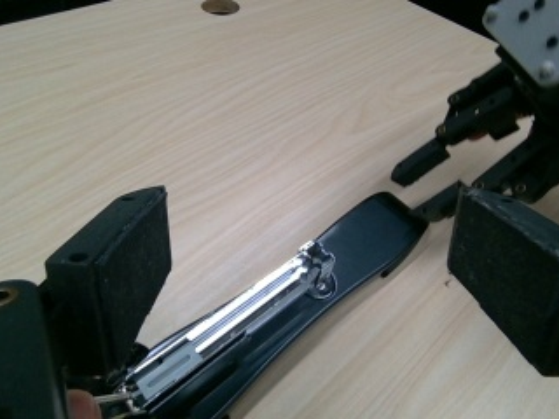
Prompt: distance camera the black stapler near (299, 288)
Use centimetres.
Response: 20.4 cm

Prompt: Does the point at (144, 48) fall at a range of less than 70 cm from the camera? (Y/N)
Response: Y

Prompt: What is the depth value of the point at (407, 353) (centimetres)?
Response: 22.5 cm

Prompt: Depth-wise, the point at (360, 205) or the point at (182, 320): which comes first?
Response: The point at (182, 320)

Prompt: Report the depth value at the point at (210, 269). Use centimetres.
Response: 24.9 cm

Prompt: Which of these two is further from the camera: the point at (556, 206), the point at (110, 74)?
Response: The point at (110, 74)

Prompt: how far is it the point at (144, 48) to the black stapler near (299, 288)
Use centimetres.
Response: 33.8 cm

